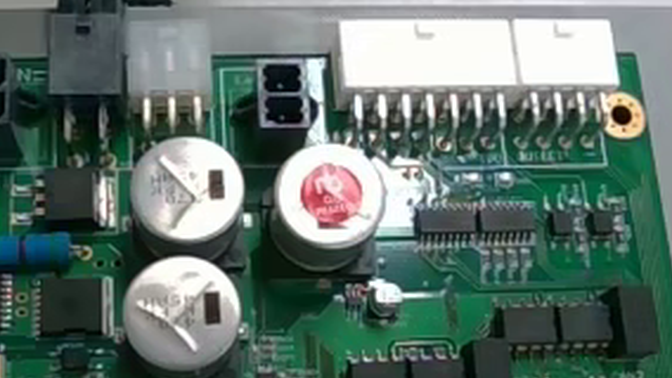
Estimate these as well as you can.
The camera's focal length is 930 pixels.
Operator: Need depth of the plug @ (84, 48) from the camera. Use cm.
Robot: 15.2
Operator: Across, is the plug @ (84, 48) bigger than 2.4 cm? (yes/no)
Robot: no
